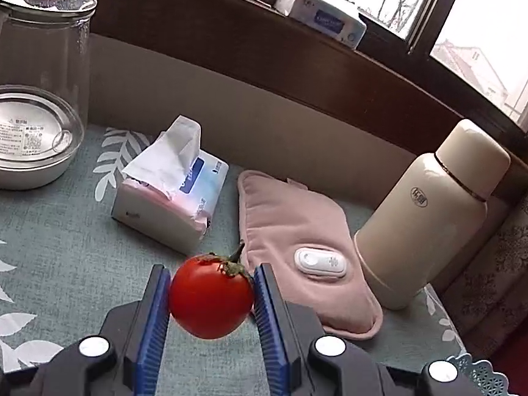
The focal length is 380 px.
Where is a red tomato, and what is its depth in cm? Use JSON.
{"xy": [211, 296], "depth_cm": 10.9}
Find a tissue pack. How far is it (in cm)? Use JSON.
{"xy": [170, 189], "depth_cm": 36.4}
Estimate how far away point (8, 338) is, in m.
0.225
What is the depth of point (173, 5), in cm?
47.6
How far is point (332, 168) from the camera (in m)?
0.657
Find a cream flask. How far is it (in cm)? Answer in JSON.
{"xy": [430, 210], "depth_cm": 37.9}
